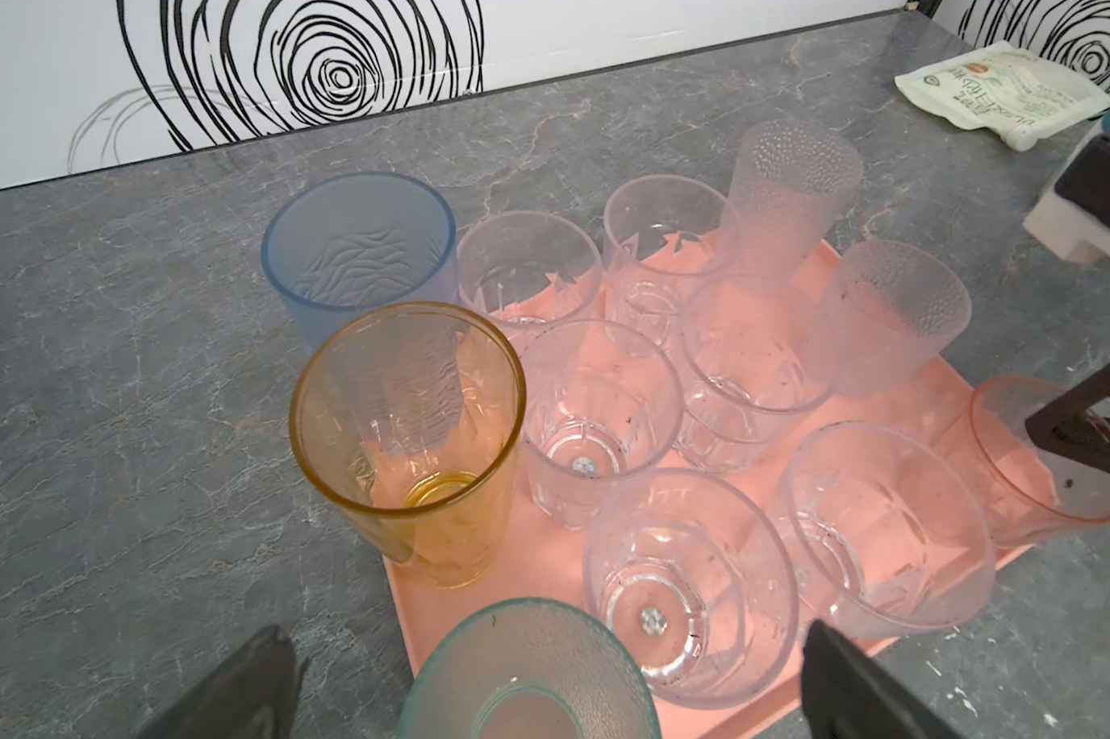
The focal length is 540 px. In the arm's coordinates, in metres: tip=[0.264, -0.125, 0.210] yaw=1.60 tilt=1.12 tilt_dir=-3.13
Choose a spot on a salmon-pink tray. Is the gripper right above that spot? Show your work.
Salmon-pink tray: at (536, 566)
Where the gripper would land: (535, 712)
Offset right in the image ~ 0.002 m
Offset up in the image ~ 0.073 m
Image right, in the arm's axes = (cos(yaw), sin(yaw)) = (cos(1.60), sin(1.60)) = (-0.029, 1.000)
Image up, in the arm's axes = (-sin(yaw), cos(yaw)) = (-1.000, -0.029)
Move = offset right * image right + offset up * image up = 0.002 * (-0.029, 1.000) + 0.073 * (-1.000, -0.029) = (-0.073, 0.000) m
Target = tip + move = (0.264, -0.125) + (-0.073, 0.000) = (0.191, -0.125) m
Distance to move = sqrt((-0.073)**2 + 0.000**2) = 0.073 m
Lined up (within 0.02 m)? 0.073 >= 0.02, so no
